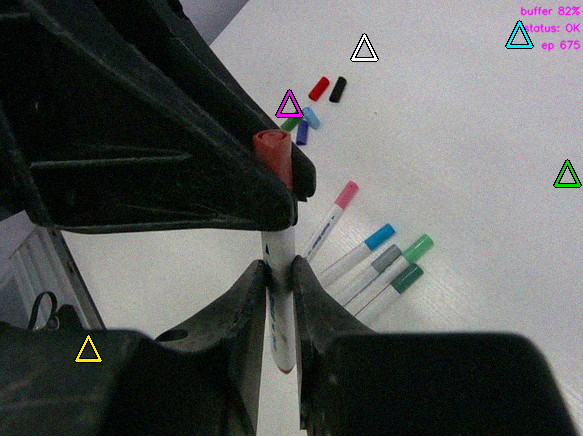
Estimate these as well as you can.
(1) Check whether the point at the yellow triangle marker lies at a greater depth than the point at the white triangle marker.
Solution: no
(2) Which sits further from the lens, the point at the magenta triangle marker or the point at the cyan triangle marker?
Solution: point at the magenta triangle marker
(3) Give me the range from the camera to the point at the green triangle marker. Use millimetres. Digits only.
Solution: 304
